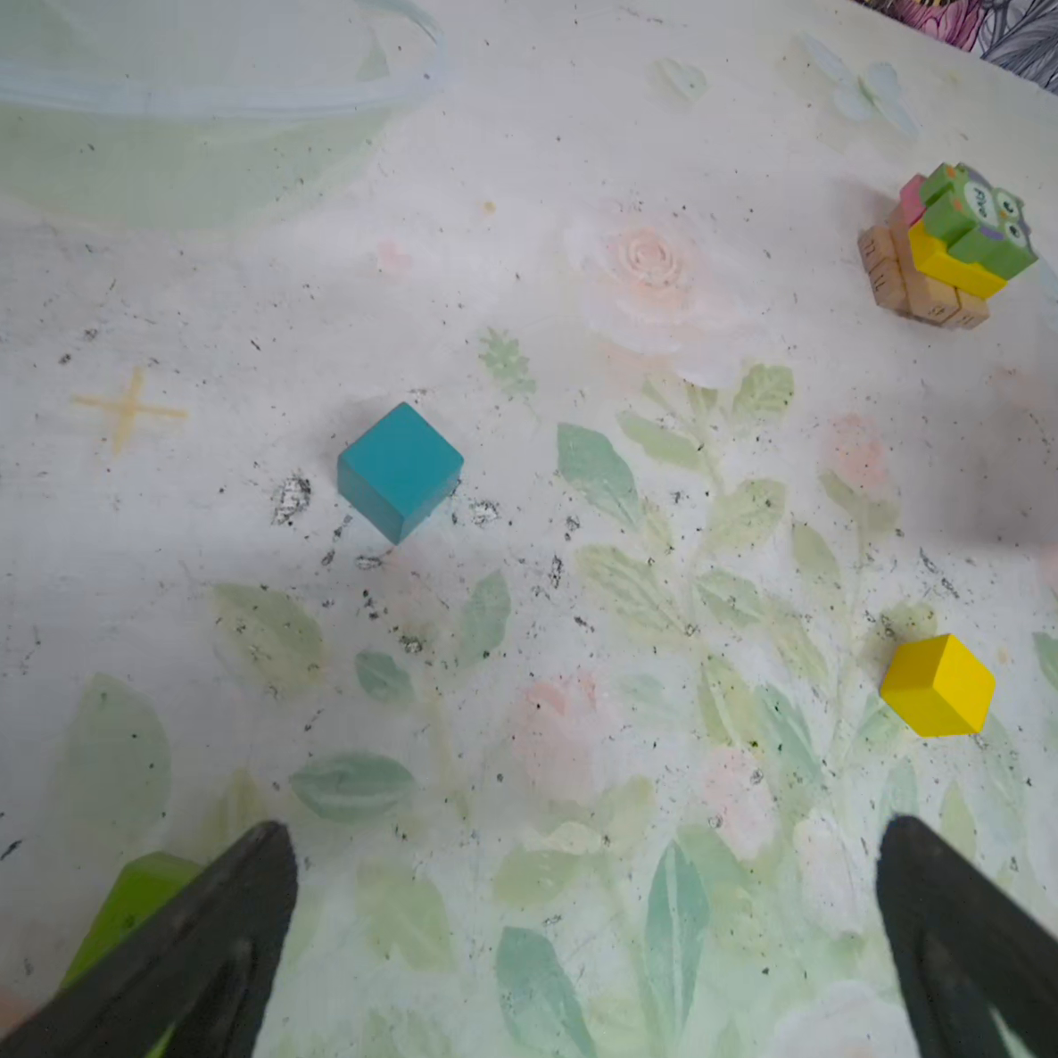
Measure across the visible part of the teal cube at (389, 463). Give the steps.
Actual size ≈ 3.3 cm
Opposite edges: (362, 436), (434, 508)
Size in the image = √((434 - 362)² + (508 - 436)²) = 102 px
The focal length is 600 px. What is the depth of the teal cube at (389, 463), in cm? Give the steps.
Depth = focal length × actual size / size in the image = 600 × 3.3 / 102 = 19.4 cm
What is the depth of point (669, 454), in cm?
28.7
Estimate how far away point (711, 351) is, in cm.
32.0
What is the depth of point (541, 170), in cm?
31.8
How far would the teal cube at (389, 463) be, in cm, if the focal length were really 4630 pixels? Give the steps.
Depth = focal length × actual size / size in the image = 4630 × 3.3 / 102 = 149.8 cm
